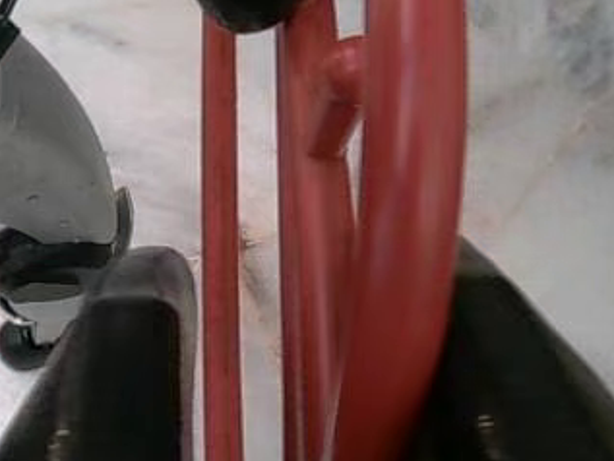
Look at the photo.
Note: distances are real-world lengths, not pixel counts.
The vector from the spot at pixel (35, 417) to the spot at pixel (498, 82) has a length of 101.2 cm.
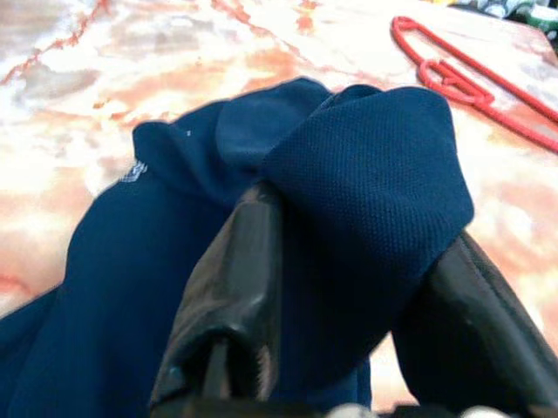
The vector from the spot at pixel (5, 307) to the spot at pixel (43, 225) has a length of 5.1 cm.
